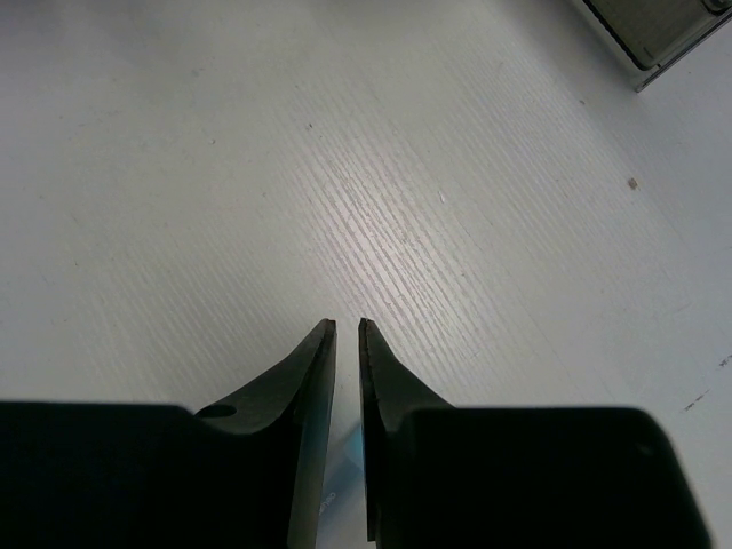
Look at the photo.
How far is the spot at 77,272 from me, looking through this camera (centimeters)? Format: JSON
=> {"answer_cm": 23.4}
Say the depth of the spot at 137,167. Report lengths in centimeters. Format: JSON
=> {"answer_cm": 24.1}
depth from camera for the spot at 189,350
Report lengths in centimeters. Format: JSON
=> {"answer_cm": 23.4}
